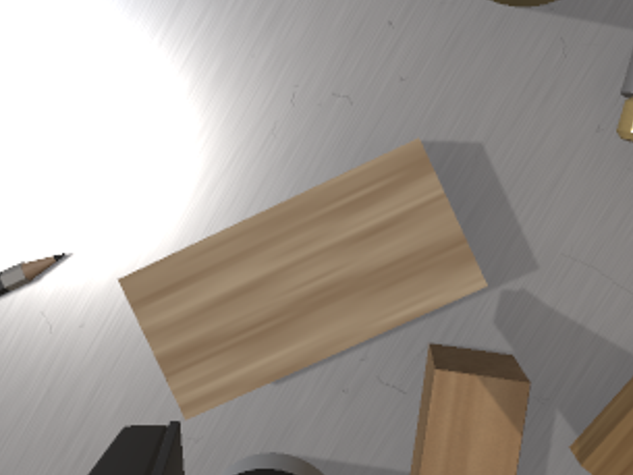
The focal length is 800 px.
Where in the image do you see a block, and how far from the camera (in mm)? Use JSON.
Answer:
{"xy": [304, 281], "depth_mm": 232}

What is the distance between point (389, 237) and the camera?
0.751 ft

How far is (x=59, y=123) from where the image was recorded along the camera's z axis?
0.924ft

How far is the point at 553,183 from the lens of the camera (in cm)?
26.9

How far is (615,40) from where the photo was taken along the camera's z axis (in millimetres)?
263

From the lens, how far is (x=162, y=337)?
23.8 cm

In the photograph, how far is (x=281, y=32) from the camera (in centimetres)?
27.2

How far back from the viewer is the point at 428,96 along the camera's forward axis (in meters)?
0.270

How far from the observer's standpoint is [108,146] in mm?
281
